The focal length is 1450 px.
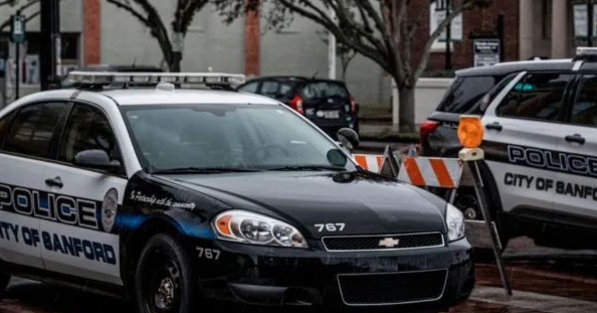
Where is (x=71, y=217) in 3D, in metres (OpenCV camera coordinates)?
(-1.45, 0.39, 9.32)

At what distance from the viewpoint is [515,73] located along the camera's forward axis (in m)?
13.2

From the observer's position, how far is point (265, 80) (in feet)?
113

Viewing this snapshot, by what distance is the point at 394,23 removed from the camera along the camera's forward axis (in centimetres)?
3678

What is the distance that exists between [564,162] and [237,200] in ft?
16.0

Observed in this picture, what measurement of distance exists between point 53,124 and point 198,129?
4.06 feet

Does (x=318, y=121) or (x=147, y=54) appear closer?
(x=318, y=121)

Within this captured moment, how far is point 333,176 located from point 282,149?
1.87 feet

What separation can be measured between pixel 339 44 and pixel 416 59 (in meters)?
5.69

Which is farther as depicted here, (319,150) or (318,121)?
(318,121)

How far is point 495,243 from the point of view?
1111cm

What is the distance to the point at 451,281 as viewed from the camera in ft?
27.2

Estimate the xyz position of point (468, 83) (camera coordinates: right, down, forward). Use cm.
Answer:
(163, -70, 1389)

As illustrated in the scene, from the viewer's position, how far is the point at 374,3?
67.9 metres

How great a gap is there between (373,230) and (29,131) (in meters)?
3.25

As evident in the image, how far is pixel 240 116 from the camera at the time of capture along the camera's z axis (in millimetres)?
9624

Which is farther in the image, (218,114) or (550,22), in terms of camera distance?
(550,22)

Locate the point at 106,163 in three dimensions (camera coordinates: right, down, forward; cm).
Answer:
(-118, 4, 893)

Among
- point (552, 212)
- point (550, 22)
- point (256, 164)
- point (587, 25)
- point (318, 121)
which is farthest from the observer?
point (550, 22)

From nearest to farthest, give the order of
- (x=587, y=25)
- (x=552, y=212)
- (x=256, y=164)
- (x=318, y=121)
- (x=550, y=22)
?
(x=256, y=164) < (x=552, y=212) < (x=318, y=121) < (x=587, y=25) < (x=550, y=22)

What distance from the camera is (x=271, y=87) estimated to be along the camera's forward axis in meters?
34.2

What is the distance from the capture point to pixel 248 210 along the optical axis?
808 cm

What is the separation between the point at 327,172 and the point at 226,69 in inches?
2387
